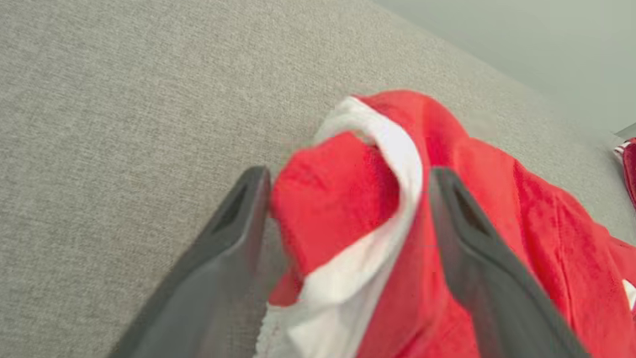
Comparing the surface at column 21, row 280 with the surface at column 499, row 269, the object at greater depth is the surface at column 21, row 280.
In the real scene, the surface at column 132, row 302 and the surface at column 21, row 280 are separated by 3.4 centimetres, point to point.
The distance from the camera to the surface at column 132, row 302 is 14.2 centimetres.
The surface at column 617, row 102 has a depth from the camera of 73.3 centimetres.
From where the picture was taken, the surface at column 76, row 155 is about 15.3 centimetres away.
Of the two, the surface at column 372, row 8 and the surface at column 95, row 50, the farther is the surface at column 372, row 8.
